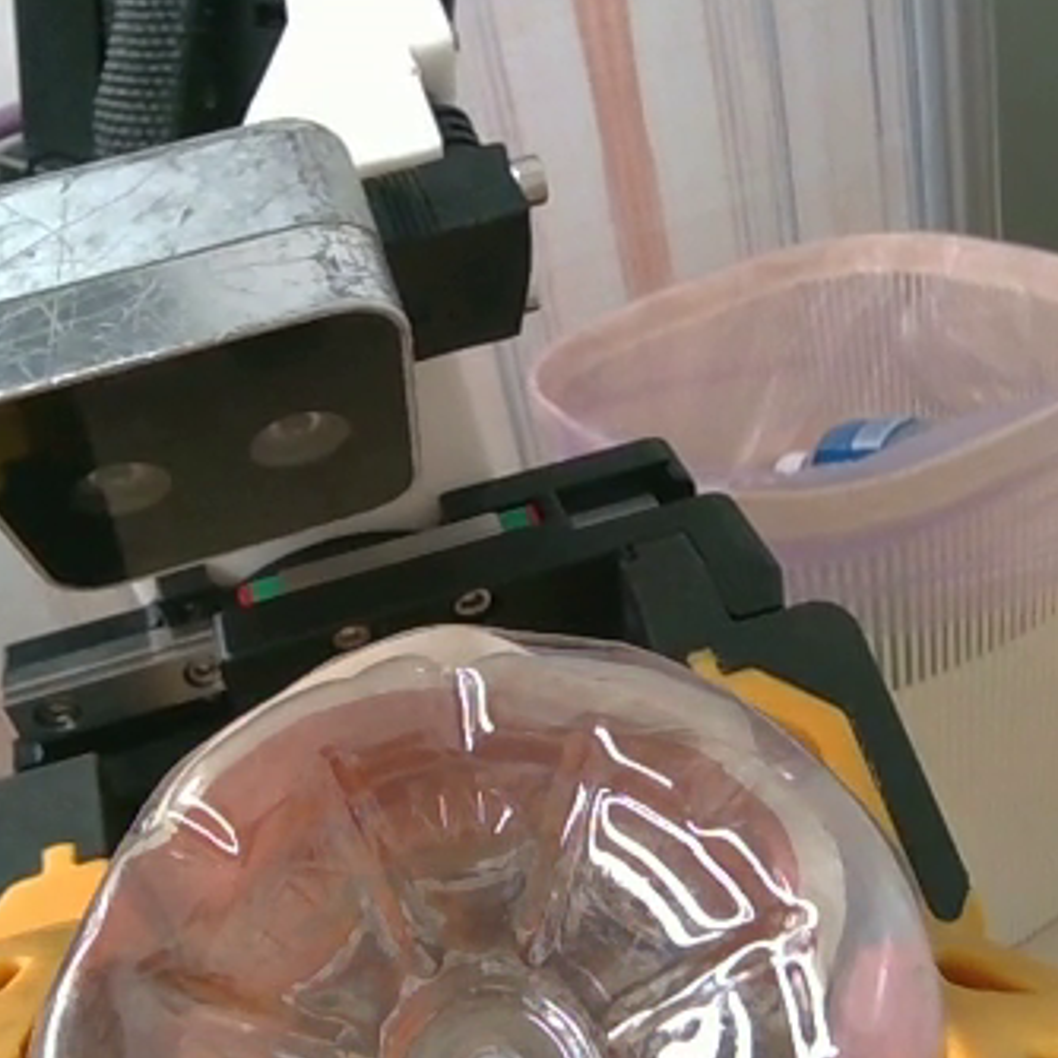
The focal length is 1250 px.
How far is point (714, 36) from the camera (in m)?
0.816
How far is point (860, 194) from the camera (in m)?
0.896
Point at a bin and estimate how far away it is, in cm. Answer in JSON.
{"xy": [986, 546], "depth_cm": 50.6}
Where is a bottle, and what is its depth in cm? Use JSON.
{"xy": [498, 974], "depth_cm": 7.5}
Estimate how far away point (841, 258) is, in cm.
68.5
